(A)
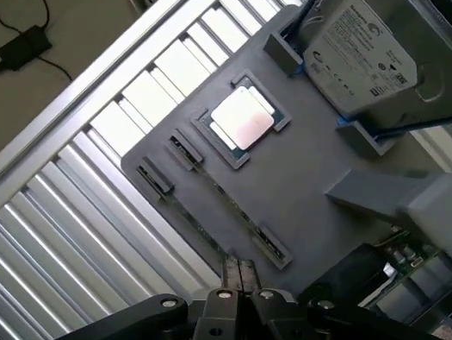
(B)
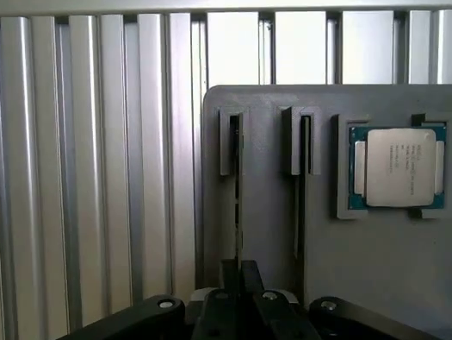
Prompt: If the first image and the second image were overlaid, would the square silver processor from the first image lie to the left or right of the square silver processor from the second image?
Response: Left

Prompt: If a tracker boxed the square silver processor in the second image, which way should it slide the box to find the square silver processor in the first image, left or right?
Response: Left

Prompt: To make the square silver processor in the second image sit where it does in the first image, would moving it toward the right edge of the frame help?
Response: No

